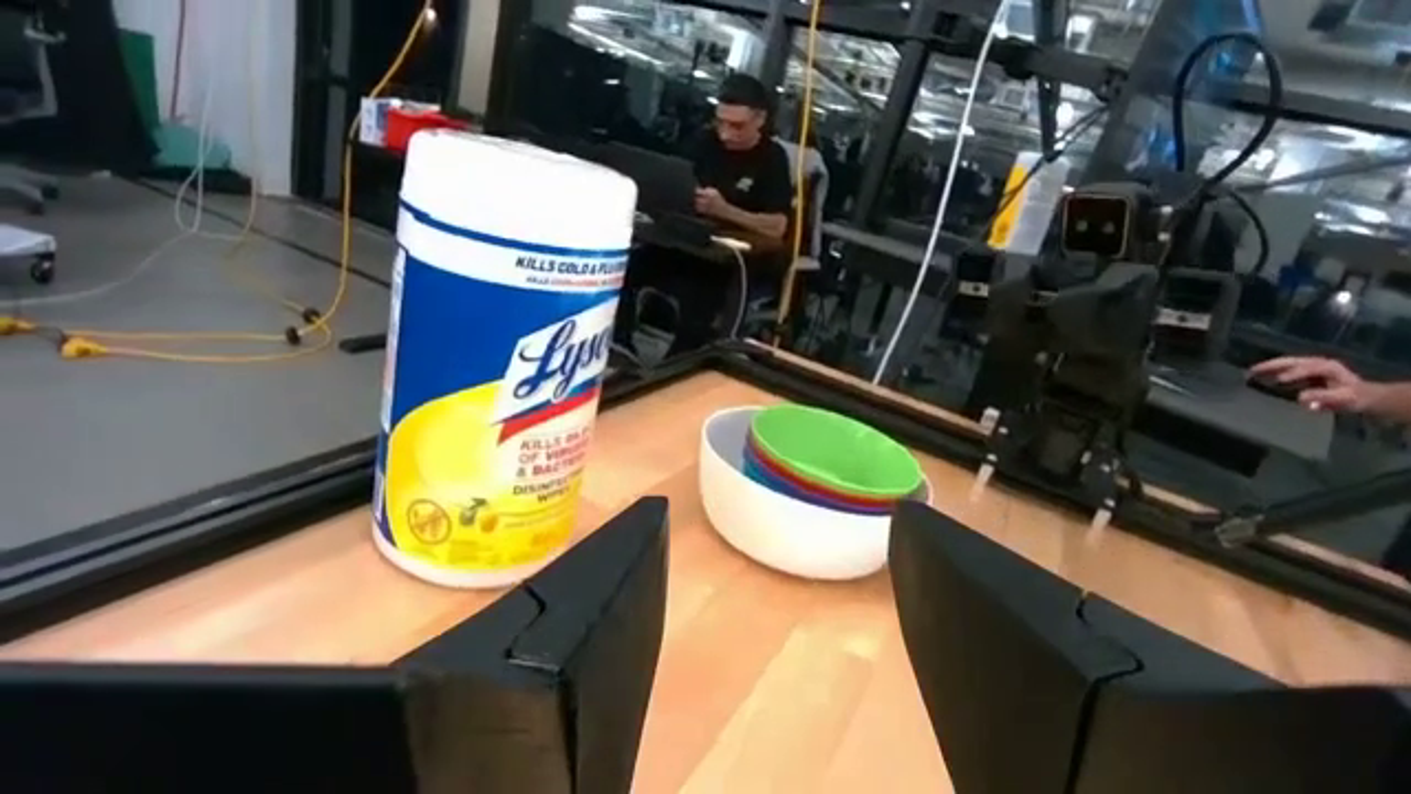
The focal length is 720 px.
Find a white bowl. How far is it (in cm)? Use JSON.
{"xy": [816, 541], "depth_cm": 40.8}
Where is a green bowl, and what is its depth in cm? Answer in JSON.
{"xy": [845, 455], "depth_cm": 48.4}
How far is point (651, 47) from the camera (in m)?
3.382
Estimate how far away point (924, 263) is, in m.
1.138
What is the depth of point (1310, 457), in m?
0.840
